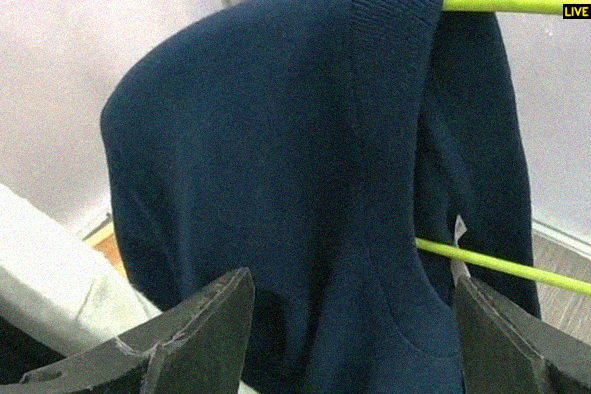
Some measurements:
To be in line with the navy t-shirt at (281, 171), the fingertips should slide 0.025 meters to the left.
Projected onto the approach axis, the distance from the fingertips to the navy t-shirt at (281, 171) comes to 0.046 meters.
